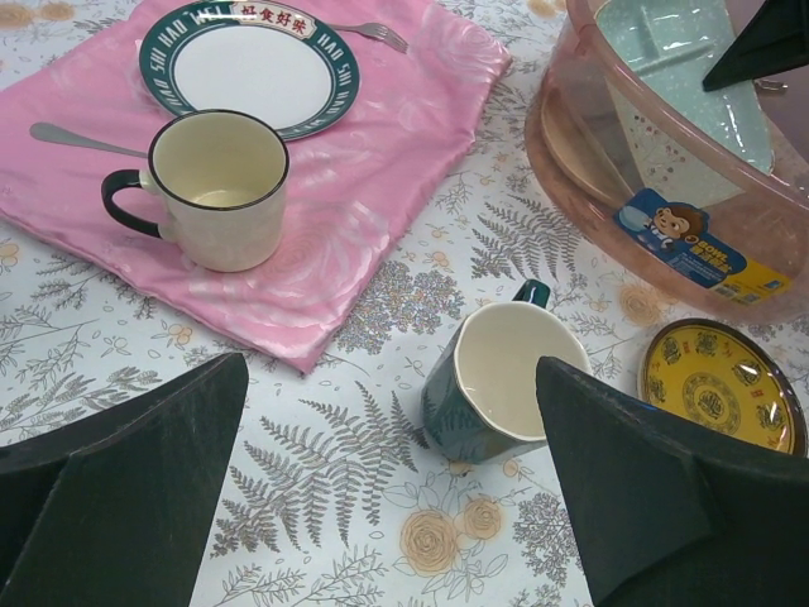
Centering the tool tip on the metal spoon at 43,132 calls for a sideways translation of 291 millimetres to the left.
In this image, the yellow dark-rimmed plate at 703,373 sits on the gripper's right.
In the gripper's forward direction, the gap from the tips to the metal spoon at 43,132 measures 287 millimetres.
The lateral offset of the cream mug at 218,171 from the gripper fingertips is 135 millimetres to the left.
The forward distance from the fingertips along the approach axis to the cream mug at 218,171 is 239 millimetres.
